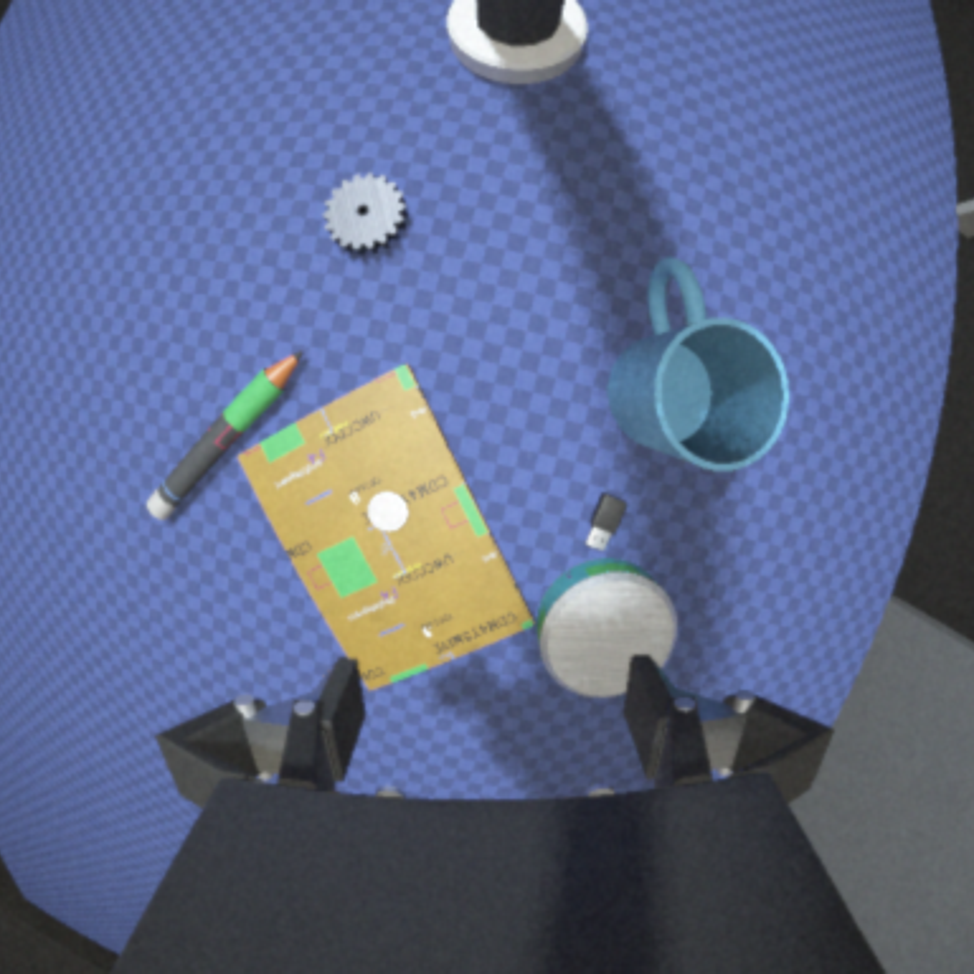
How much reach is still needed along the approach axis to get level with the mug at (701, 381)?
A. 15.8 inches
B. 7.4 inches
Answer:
B.
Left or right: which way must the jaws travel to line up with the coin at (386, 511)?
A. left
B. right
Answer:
A.
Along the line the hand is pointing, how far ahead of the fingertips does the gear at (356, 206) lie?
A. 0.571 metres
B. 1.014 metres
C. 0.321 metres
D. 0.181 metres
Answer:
D.
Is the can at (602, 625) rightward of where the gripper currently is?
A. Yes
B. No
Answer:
A.
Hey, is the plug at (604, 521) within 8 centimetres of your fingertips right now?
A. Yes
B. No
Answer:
B.
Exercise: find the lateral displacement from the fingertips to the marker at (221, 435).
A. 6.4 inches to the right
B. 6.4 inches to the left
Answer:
B.
